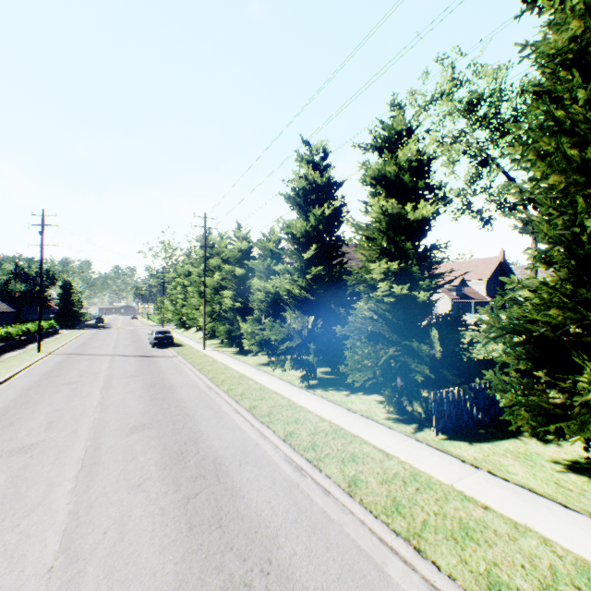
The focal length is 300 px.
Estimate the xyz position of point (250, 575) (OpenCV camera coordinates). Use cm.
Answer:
(-61, 383, 404)

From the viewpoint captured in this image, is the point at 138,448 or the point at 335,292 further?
the point at 335,292

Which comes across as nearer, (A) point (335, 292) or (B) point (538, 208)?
(B) point (538, 208)

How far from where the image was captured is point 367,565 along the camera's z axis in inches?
165

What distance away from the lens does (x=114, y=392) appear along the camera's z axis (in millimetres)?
12867

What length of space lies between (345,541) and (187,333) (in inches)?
1499

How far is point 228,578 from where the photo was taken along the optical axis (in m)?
3.99

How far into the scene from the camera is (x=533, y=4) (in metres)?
6.68

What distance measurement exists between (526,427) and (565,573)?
2.46 metres

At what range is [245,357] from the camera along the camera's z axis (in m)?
21.8

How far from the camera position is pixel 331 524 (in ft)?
16.4

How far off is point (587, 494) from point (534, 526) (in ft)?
6.77

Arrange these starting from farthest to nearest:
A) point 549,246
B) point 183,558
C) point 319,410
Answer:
point 319,410 → point 549,246 → point 183,558

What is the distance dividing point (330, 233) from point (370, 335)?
6.16 m

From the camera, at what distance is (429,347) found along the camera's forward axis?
9094 millimetres

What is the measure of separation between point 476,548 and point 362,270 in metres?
7.75

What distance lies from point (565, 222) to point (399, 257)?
182 inches

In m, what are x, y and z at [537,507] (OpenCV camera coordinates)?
(4.29, 3.75, 5.23)

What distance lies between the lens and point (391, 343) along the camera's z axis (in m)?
10.5

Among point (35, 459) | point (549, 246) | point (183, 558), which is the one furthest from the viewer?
point (35, 459)

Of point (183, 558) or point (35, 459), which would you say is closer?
point (183, 558)

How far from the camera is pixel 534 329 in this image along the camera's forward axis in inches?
235

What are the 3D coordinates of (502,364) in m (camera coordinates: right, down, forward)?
(9.60, 3.19, 13.69)
